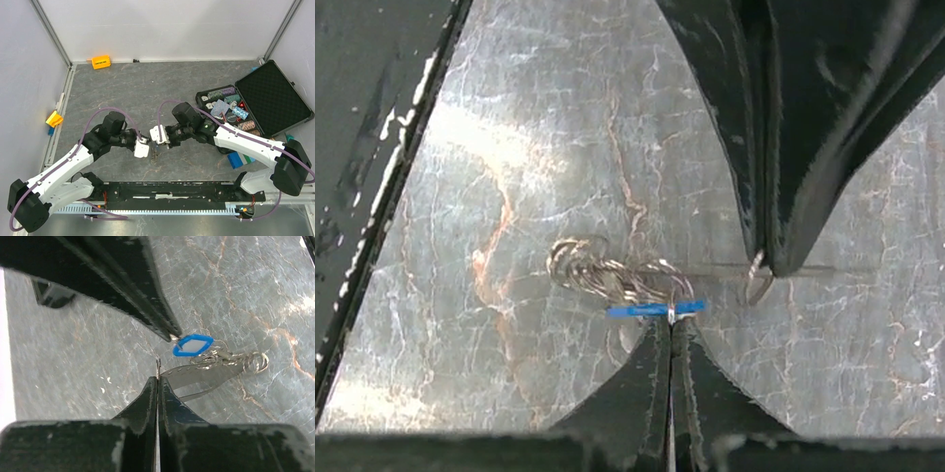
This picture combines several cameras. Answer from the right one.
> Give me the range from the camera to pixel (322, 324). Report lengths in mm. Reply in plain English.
It's roughly 276 mm from the lens.
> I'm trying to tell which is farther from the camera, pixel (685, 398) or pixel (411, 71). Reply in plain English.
I'd go with pixel (411, 71).
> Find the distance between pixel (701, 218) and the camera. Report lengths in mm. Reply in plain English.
The camera is 310 mm from pixel (701, 218).
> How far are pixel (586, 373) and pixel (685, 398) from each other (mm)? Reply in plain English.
roughly 205 mm
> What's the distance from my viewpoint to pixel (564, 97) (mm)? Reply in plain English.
Roughly 306 mm from the viewpoint.
